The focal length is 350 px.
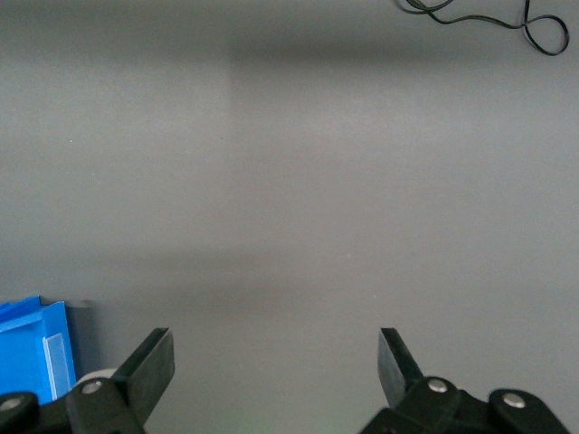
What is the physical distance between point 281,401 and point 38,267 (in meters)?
0.508

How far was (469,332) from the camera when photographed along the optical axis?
619 millimetres

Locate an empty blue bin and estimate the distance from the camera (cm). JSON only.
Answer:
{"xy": [32, 353], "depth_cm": 64.5}

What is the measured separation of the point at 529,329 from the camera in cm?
61.5

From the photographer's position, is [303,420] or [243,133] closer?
[243,133]

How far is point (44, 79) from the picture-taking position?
564mm

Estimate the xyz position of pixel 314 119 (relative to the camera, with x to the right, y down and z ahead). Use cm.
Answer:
(3.6, -15.9, 56.3)

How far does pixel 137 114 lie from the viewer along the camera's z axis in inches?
22.43

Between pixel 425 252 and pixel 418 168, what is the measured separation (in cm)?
14.4

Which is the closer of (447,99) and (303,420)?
(447,99)

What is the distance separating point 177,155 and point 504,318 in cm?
63.1

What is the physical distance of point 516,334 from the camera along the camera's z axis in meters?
0.618

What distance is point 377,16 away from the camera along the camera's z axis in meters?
0.533

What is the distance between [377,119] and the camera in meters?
0.559

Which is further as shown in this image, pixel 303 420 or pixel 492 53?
pixel 303 420

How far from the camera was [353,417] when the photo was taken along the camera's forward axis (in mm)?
657

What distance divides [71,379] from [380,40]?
30.48 inches

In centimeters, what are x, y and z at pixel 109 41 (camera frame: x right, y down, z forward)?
(-29.1, -28.2, 55.1)

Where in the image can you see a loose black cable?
(488, 18)
